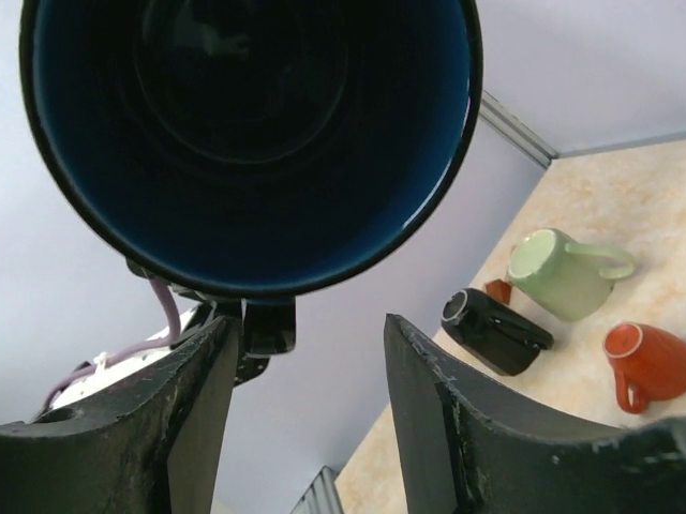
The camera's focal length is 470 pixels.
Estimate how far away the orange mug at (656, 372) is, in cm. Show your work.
Actual size ~ 7.0 cm
Endpoints: (644, 324), (663, 400)
Apparent size = sqrt((663 - 644)**2 + (400 - 324)**2) = 78 px
Depth = focal length * actual size / apparent size = 470 * 7.0 / 78 = 42.2 cm
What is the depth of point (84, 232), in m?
0.77
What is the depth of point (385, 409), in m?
0.83
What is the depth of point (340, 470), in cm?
89.5
